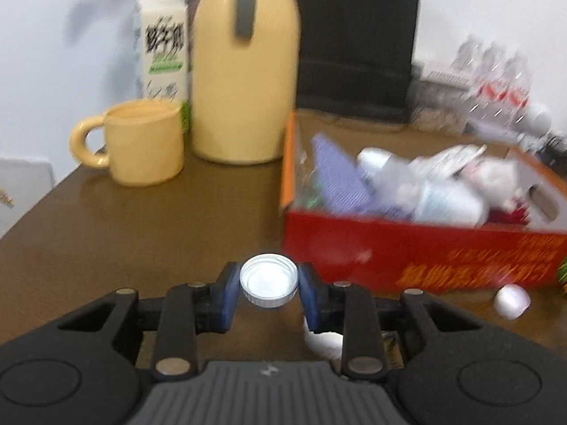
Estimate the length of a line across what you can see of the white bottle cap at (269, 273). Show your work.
Physical size ≈ 2.4 cm
Edges: (269, 253), (269, 308)
Size in pixels = 308 − 253 = 55 px
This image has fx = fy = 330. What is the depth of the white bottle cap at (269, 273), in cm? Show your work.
Depth = focal length × physical size ÷ size in pixels = 330 × 2.4 ÷ 55 = 14.4 cm
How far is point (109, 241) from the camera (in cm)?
26.3
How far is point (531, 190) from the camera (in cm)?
32.4
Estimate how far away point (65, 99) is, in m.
0.651
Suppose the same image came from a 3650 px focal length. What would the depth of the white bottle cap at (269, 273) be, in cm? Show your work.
Depth = focal length × physical size ÷ size in pixels = 3650 × 2.4 ÷ 55 = 159.3 cm
